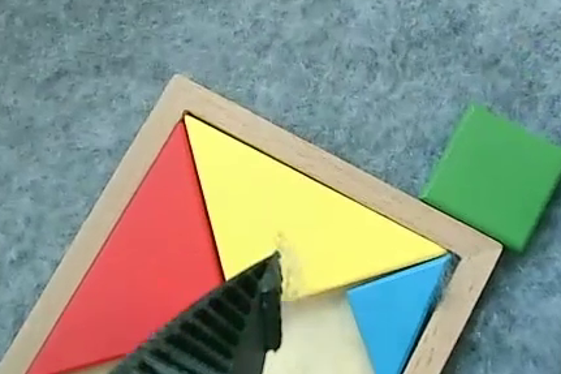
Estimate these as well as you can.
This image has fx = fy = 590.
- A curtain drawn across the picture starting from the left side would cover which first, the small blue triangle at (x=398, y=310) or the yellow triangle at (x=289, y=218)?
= the yellow triangle
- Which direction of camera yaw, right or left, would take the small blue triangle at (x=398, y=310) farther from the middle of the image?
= left
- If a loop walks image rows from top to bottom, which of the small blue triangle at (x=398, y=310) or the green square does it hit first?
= the green square
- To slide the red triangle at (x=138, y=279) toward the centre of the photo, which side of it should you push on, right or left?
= left
